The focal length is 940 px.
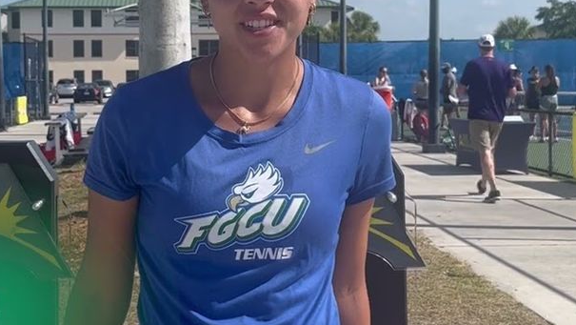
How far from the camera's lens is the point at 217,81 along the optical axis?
6.56 ft

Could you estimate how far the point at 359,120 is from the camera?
2019mm

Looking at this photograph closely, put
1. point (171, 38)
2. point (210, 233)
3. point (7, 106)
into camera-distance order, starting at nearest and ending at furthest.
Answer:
point (210, 233), point (171, 38), point (7, 106)

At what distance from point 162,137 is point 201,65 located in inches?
9.7

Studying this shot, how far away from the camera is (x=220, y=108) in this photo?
1950mm

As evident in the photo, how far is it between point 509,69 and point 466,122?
321cm

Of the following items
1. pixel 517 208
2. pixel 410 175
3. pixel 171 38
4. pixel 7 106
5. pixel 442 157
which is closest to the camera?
pixel 171 38

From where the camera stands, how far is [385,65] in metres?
34.8

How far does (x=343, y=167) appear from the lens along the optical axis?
1.97 metres

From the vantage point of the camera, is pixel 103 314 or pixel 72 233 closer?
pixel 103 314

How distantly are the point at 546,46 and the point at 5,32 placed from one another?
44.0m

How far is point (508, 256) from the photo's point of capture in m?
8.48

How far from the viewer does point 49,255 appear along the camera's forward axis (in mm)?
3750

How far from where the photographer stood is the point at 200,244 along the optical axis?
184 centimetres

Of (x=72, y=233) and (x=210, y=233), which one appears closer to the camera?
(x=210, y=233)

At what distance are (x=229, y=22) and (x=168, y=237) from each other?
45 centimetres

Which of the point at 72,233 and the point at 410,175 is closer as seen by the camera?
the point at 72,233

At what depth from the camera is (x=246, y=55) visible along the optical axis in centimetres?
192

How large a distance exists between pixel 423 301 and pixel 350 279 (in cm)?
476

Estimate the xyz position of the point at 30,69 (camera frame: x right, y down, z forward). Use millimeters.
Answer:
(-9820, -3554, 35284)

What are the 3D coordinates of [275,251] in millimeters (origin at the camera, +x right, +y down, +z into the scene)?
(-25, 174, 1869)

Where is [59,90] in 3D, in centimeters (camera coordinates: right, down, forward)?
(-1493, -471, 6049)

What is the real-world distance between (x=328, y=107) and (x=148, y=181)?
421mm
